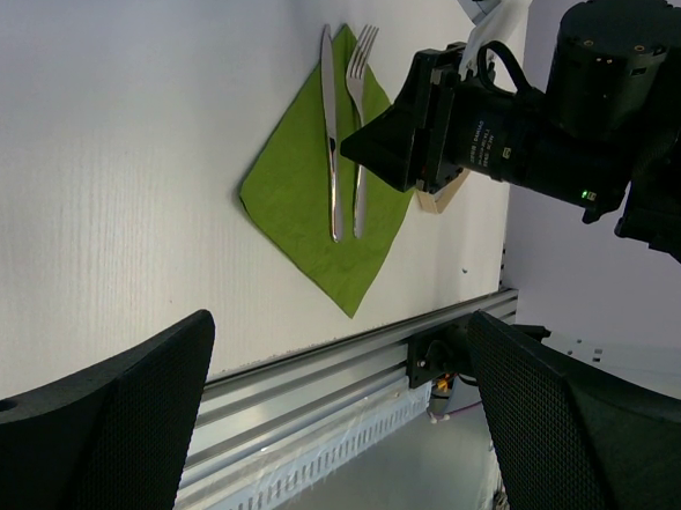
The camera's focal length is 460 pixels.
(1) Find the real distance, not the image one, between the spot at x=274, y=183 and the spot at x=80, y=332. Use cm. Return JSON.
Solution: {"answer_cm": 17.2}
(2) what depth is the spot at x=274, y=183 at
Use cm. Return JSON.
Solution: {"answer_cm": 36.2}
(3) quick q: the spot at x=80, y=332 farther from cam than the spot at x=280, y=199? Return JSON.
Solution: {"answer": false}
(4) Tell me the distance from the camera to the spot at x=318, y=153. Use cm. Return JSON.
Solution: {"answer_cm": 39.8}
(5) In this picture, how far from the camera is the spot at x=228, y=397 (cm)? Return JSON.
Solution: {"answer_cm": 35.6}
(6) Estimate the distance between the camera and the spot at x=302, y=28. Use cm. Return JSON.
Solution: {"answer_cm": 36.6}
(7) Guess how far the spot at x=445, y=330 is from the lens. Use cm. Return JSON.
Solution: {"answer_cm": 62.6}
